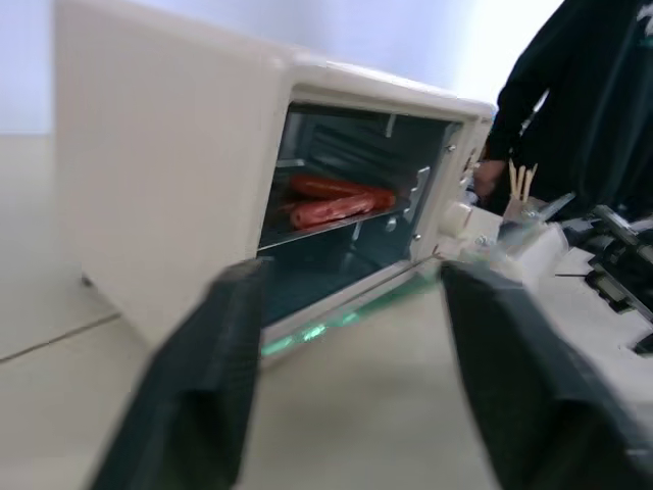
What is the true 3D distance from the spot at pixel 572,16 to the red sausages at 332,199 in cm? About 89 cm apart.
Would the red sausages at 332,199 be more than 70 cm from the camera in this shot? No.
Tell me the distance between the camera and the spot at pixel 366,274. Answer in cm. It's 35 cm away.
From the camera, how far is the spot at pixel 648,161 in cm? About 92 cm.
